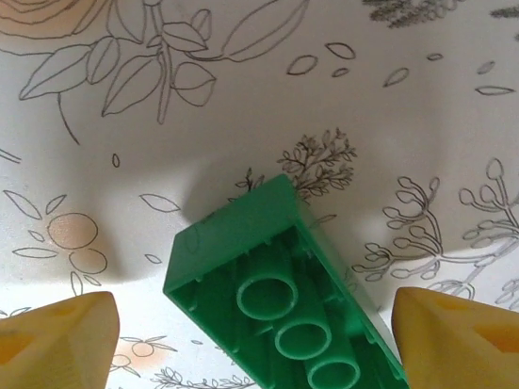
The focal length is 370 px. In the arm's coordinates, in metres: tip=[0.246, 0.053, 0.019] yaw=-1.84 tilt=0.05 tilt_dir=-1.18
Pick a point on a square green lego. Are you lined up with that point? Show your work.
Square green lego: pixel (255, 271)
Going straight down, the gripper lands at: (256, 307)
Error right in the image ≈ 0.000 m
Error up in the image ≈ 0.021 m
Image right, in the arm's axes = (cos(yaw), sin(yaw)) = (cos(-1.84), sin(-1.84)) = (-0.266, -0.964)
Image up, in the arm's axes = (-sin(yaw), cos(yaw)) = (0.964, -0.266)
Move = error right · image right + error up · image up = 0.000 · (-0.266, -0.964) + 0.021 · (0.964, -0.266) = (0.020, -0.006) m
New position = tip + move = (0.246, 0.053) + (0.020, -0.006) = (0.266, 0.047) m
Length of the move = √(0.020² + (-0.006)²) = 0.021 m
Lined up (within 0.02 m)? 0.021 ≥ 0.02, so no
